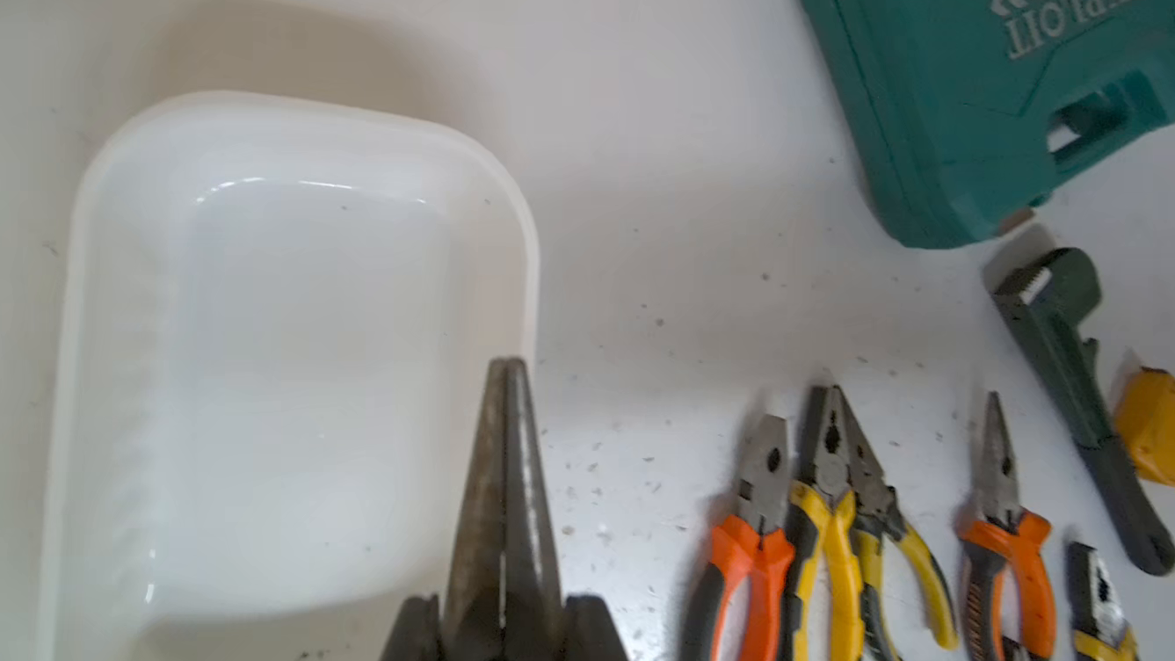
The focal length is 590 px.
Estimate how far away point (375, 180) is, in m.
0.278
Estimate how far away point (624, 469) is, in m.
0.312
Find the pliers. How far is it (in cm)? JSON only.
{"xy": [1007, 532], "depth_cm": 35.7}
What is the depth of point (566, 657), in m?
0.074
